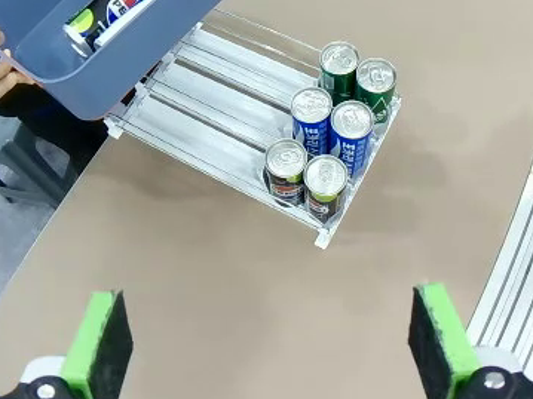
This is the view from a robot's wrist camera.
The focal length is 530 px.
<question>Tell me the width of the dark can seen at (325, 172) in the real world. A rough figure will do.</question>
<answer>About 5cm across.</answer>
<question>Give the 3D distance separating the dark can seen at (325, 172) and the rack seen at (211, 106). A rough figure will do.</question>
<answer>approx 26cm</answer>
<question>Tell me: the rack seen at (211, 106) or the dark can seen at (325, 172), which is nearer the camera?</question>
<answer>It looks like the dark can is nearer.</answer>
